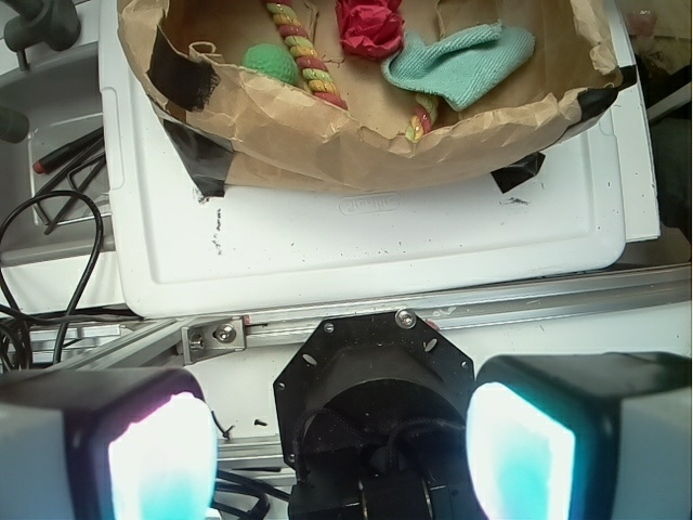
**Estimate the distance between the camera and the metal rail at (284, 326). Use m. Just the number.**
0.279

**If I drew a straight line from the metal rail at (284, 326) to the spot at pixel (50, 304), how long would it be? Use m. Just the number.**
0.207

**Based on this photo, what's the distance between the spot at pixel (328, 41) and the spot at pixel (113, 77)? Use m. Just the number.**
0.186

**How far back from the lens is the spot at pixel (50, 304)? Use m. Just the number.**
0.293

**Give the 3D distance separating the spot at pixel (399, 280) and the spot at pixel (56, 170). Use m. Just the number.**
0.313

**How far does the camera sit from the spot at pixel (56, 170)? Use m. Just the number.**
0.301

